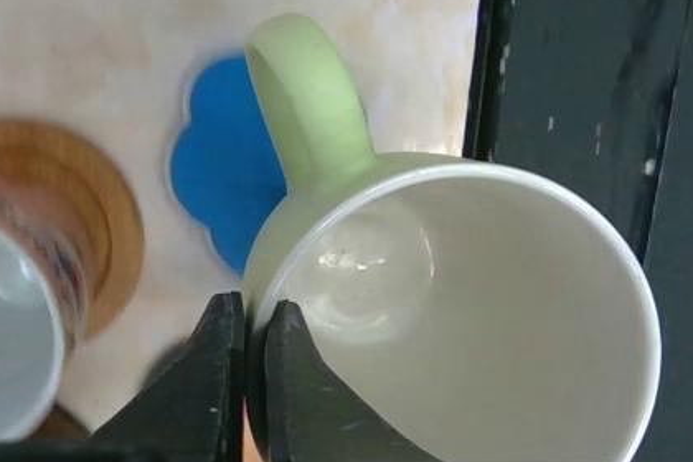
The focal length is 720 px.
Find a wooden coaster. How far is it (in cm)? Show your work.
Location: (32, 152)
Edge pixels: (20, 120), (130, 296)
Span in the image = √((130 − 20)² + (296 − 120)²) = 208 px
True span ≈ 7.5 cm
Distance = focal length × true span ÷ span in the image = 720 × 7.5 ÷ 208 = 26.0 cm
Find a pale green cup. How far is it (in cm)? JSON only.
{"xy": [461, 276], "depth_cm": 18.3}
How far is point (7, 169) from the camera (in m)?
0.254
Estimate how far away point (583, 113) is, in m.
0.255
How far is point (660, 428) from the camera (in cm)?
28.0
